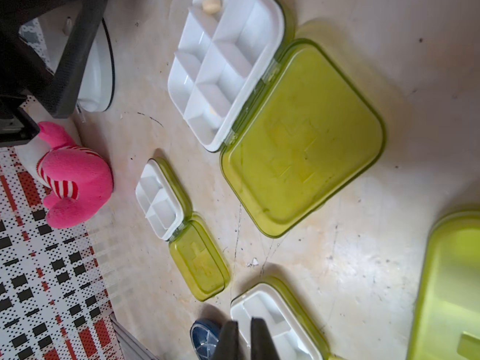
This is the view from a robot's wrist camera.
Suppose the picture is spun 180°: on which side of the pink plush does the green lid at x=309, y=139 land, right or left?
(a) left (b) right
a
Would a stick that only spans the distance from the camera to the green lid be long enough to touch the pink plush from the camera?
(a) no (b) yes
a
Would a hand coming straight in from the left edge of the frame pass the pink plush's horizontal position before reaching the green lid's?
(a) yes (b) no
a
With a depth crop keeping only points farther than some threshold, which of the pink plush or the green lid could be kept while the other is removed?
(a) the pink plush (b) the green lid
a
